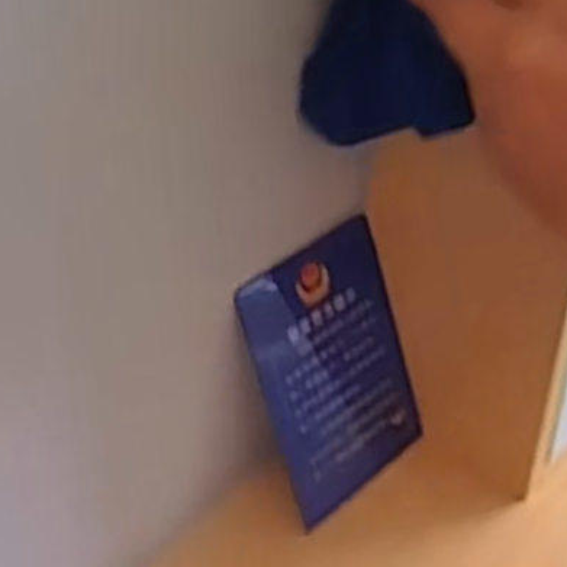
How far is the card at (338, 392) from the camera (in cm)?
60.2
